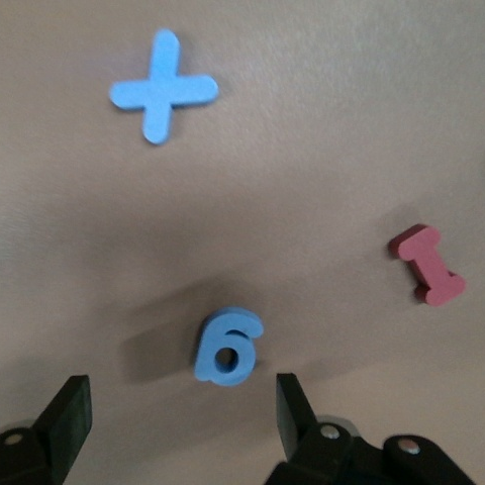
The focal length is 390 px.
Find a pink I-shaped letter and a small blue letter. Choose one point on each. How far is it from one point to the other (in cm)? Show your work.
Pink I-shaped letter: at (414, 247), depth ~ 14.8 cm
Small blue letter: at (232, 327), depth ~ 15.5 cm
Gap across the image ~ 7.6 cm
Depth gap = 15.5 - 14.8 = 0.7 cm
Distance = sqrt(gap across the image**2 + depth gap**2) = sqrt(7.6**2 + 0.7**2) = 7.6 cm
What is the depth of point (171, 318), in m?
0.162
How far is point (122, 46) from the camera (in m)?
0.140
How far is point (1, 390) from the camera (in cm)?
17.0
